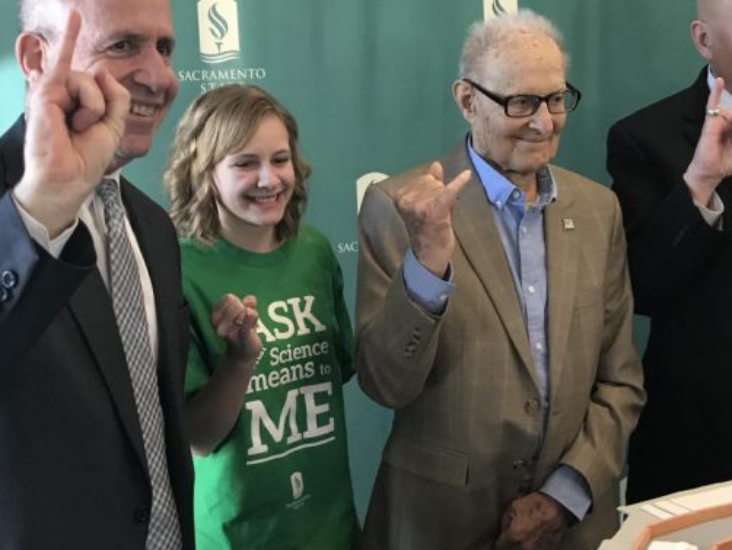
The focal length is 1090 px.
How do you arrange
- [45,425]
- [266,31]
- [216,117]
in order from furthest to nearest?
[266,31] → [216,117] → [45,425]

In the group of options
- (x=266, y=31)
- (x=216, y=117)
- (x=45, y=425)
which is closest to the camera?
(x=45, y=425)

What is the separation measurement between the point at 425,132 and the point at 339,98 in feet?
0.84

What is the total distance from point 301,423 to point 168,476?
553 millimetres

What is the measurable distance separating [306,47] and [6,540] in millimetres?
1833

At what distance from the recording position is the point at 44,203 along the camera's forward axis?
3.81 feet

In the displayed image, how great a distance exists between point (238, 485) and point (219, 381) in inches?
9.8

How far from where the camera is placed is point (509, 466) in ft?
6.98

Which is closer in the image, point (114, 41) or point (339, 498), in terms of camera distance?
point (114, 41)

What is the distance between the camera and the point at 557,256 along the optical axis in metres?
2.16

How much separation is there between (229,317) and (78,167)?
737 mm

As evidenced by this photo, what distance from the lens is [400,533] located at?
217 centimetres

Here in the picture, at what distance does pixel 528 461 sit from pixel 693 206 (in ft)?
2.04

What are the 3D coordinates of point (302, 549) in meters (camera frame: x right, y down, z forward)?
(-0.12, 0.53, 2.13)

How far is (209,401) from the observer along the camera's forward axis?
6.47 feet

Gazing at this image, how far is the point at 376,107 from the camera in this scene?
9.77 ft

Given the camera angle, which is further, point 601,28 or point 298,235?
point 601,28

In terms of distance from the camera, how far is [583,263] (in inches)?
86.0

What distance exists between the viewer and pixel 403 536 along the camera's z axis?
217 centimetres

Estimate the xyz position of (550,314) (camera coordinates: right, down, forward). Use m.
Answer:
(0.36, 0.08, 2.13)

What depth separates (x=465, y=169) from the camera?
221cm

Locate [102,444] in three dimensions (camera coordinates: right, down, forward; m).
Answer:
(-0.34, 0.22, 1.43)

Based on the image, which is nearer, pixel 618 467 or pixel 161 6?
pixel 161 6
